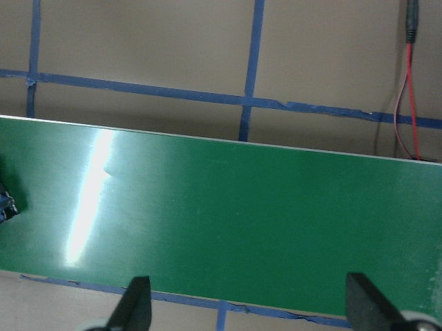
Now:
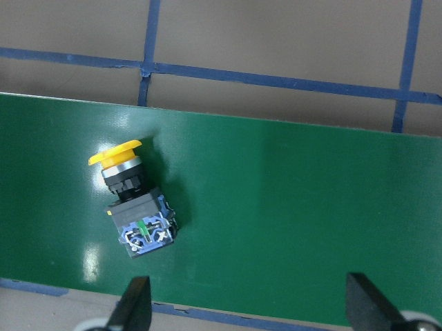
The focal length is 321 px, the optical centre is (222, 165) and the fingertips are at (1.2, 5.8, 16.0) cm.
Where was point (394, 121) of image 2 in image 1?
[241, 123]
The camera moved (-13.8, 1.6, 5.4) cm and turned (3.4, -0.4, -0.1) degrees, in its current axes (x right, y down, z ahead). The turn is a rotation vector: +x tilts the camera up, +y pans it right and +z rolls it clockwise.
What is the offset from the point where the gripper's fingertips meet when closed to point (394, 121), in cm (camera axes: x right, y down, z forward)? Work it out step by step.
Match in image 1: (241, 123)
Lens distortion: small
Corrected for the turn = (241, 123) rotated by (-3.4, 0.4, 0.1) degrees = (243, 142)
Parallax in x = 243 − 394 = -151 px
Pixels from centre = 243 − 222 = 21 px
Depth = (focal length × move right − pixels from centre × move ahead) / parallax = (321 × (-13.8) − 21 × 5.4) / (-151) = (-4429.8 − 113.4) / (-151) = -4543.2 / (-151) = 30.1 cm
Right of the camera = (x − centre x) × depth / focal length = (394 − 222) × 30.1 / 321 = 16.1 cm
Down from the camera = (y − centre y) × depth / focal length = (121 − 165) × 30.1 / 321 = -4.1 cm
Offset = (right, down, depth) − fingertips = (16.1, -4.1, 30.1) − (1.2, 5.8, 16.0) = (14.9, -9.9, 14.1) cm
Between the fingers? no
